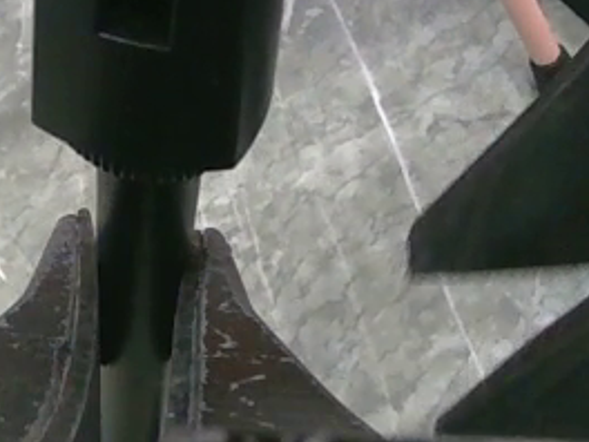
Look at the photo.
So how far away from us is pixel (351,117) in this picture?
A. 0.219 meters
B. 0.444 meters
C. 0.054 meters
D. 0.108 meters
B
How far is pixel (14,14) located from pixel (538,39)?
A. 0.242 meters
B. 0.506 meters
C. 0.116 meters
A
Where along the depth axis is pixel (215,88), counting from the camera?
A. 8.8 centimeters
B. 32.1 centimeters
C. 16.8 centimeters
A
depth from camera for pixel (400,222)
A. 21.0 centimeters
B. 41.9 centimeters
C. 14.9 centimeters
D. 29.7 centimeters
B
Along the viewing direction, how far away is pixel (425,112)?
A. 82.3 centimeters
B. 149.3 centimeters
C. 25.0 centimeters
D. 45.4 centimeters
D
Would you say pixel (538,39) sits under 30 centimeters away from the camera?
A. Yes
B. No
B
